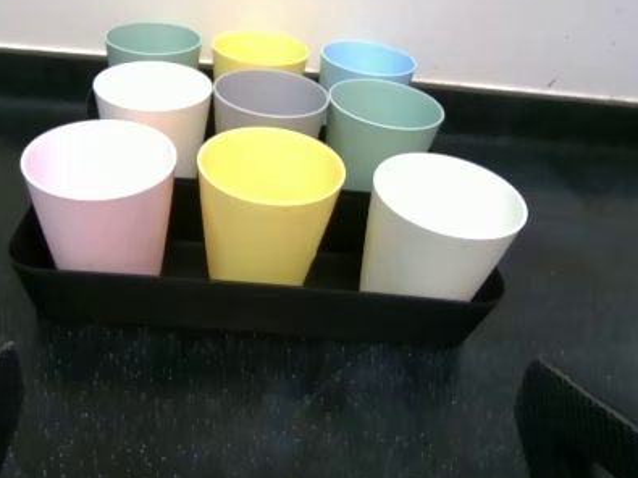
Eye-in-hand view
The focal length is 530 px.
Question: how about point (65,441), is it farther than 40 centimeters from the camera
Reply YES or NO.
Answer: NO.

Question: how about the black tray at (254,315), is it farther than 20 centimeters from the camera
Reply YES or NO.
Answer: YES.

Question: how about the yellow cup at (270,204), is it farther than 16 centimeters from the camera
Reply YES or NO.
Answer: YES.

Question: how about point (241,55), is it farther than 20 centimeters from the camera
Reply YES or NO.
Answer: YES.

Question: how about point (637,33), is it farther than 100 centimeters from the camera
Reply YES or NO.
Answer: NO.

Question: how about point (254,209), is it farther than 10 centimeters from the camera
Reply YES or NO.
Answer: YES.

